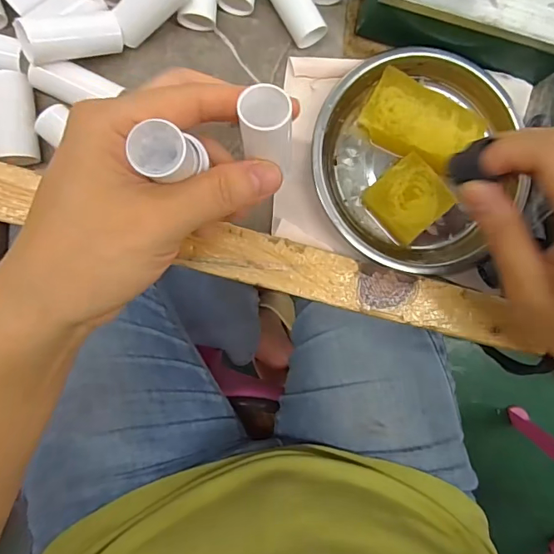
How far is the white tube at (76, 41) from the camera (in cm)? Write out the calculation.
Opposite edges: (19, 42), (121, 33)
True size ~ 5.3 cm
Apparent size = sqrt((121 - 19)**2 + (42 - 33)**2) = 102 px
Focal length ~ 460 px
Depth = focal length * true size / apparent size = 460 * 5.3 / 102 = 23.9 cm
